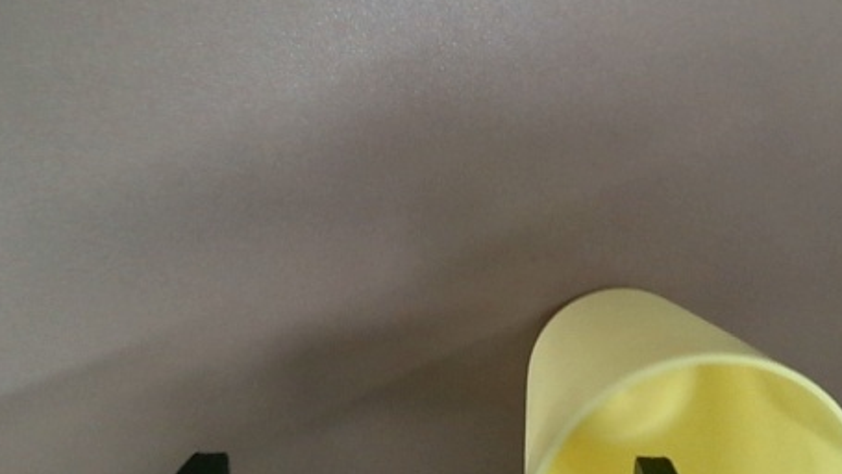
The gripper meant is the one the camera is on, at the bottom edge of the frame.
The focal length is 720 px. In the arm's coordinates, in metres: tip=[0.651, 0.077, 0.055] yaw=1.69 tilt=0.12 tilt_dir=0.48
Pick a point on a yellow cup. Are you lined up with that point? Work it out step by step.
Yellow cup: at (631, 378)
Where the gripper would land: (438, 355)
Error right in the picture ~ 0.043 m
Error up in the picture ~ 0.024 m, ignoring height (the point only appears below the landing spot because of the viewpoint)
Picture right, in the arm's axes = (cos(yaw), sin(yaw)) = (cos(1.69), sin(1.69)) = (-0.119, 0.993)
Picture up, in the arm's axes = (-sin(yaw), cos(yaw)) = (-0.993, -0.119)
Move = error right * picture right + error up * picture up = 0.043 * (-0.119, 0.993) + 0.024 * (-0.993, -0.119) = (-0.029, 0.040) m
Goal = tip + move = (0.651, 0.077) + (-0.029, 0.040) = (0.622, 0.117) m
Distance to move = sqrt((-0.029)**2 + 0.040**2) = 0.049 m
Lined up (within 0.02 m)? 0.049 >= 0.02, so no
